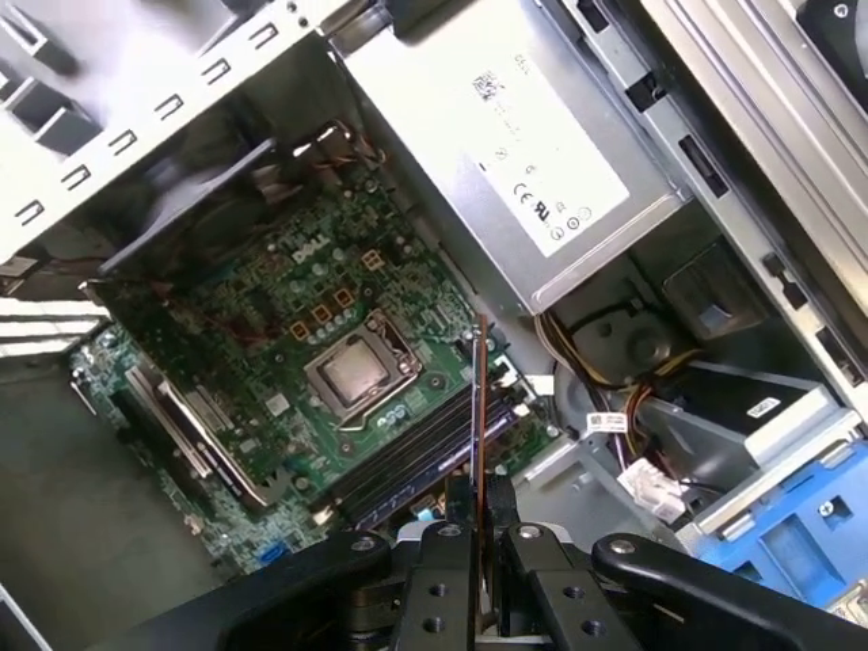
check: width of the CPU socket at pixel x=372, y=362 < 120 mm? yes
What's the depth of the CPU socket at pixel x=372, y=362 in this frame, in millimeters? roughly 357 mm
